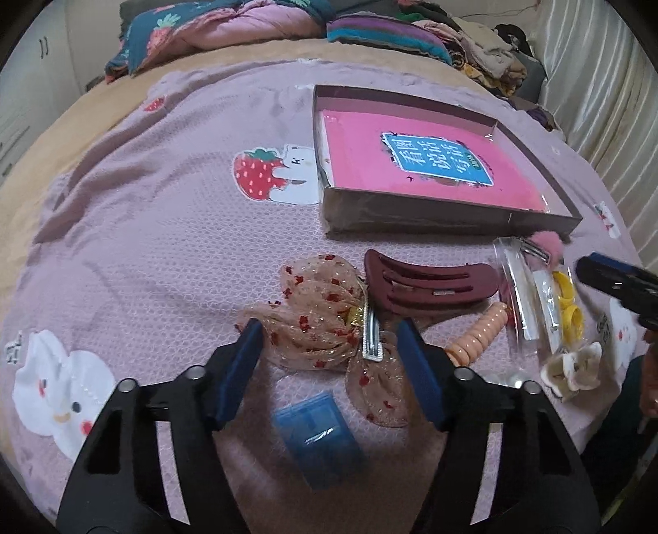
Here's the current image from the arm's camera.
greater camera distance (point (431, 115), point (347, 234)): point (431, 115)
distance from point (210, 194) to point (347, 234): 0.117m
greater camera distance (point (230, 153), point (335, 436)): point (230, 153)
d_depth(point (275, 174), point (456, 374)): 0.135m
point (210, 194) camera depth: 0.188m
